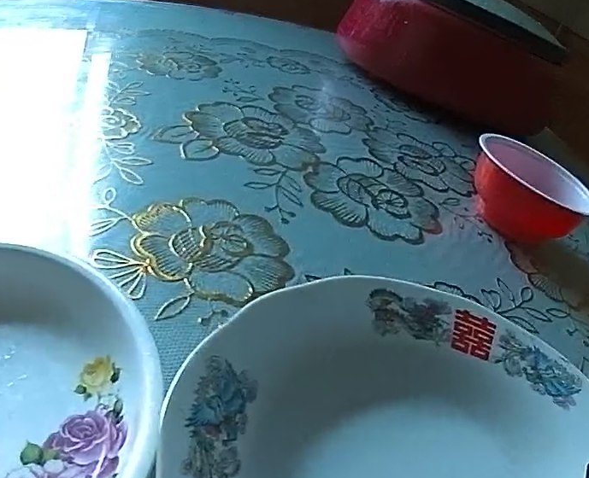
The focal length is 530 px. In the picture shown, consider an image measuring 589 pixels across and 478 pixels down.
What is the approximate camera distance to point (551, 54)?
59.3 cm

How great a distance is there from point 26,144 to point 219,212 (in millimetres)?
152

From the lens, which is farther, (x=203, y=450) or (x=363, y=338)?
(x=363, y=338)

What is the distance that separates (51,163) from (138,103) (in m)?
0.118

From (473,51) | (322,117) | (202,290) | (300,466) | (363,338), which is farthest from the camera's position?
(473,51)

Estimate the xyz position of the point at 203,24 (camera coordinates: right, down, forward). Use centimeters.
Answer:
(-13.6, -29.4, 66.8)

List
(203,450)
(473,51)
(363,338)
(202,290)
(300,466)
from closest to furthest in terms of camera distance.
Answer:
(203,450), (300,466), (363,338), (202,290), (473,51)

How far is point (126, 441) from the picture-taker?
0.508ft

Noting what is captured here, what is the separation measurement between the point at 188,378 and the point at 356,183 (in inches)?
10.44

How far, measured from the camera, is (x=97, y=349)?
0.614 ft

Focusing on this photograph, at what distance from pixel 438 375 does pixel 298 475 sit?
0.255ft

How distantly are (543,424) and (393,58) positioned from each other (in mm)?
511

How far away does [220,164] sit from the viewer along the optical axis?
359 mm

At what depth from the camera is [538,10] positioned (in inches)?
59.50

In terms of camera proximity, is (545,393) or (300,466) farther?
(545,393)

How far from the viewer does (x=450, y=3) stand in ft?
1.849

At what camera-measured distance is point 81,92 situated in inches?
16.04

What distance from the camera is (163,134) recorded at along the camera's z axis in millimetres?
376

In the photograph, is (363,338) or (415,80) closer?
(363,338)

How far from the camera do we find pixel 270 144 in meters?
0.404

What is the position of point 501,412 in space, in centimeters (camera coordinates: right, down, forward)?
(8.6, 7.2, 19.9)

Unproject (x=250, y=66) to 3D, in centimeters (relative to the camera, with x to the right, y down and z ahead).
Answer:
(-5.7, -19.3, 56.3)

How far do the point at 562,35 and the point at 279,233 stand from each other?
171.8cm
